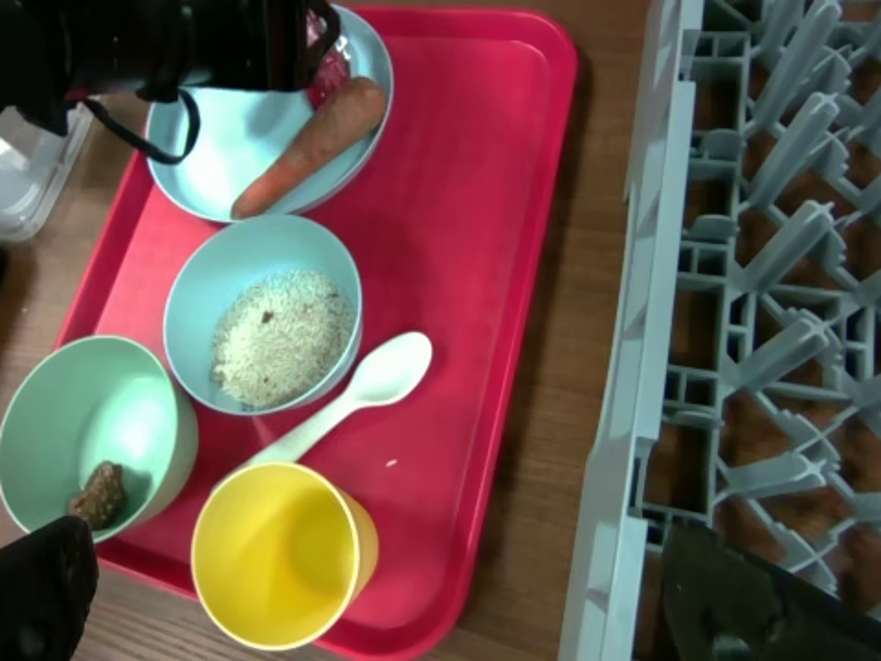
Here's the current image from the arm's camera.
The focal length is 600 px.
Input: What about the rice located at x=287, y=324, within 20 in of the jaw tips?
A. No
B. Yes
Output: B. Yes
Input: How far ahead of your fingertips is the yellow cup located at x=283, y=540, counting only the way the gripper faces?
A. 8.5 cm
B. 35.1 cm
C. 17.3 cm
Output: C. 17.3 cm
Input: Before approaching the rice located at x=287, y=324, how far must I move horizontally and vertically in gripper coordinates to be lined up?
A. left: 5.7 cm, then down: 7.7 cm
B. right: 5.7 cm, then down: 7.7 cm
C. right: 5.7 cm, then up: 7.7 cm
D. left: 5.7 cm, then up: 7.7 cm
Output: A. left: 5.7 cm, then down: 7.7 cm
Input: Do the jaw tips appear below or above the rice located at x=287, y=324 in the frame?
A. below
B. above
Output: A. below
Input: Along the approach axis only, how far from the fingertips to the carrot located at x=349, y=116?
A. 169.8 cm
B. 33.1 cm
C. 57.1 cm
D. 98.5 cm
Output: B. 33.1 cm
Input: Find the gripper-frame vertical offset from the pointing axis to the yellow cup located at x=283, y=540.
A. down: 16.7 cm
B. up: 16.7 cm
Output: A. down: 16.7 cm
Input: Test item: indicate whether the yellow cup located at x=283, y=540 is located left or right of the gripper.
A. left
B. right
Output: A. left
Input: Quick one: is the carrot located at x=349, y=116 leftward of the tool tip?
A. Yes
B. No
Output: A. Yes
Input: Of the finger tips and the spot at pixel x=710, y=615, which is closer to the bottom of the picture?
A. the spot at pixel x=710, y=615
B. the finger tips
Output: A. the spot at pixel x=710, y=615
